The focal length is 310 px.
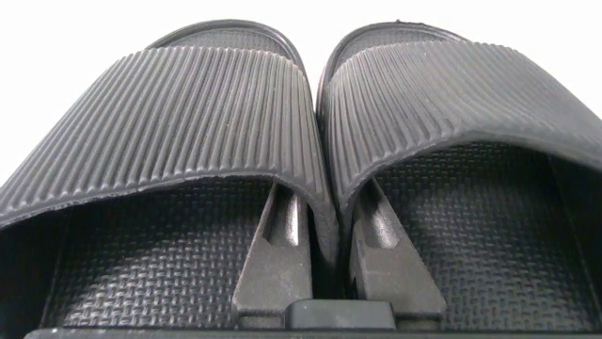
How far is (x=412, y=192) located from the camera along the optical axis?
0.104 m

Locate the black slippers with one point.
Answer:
(217, 122)
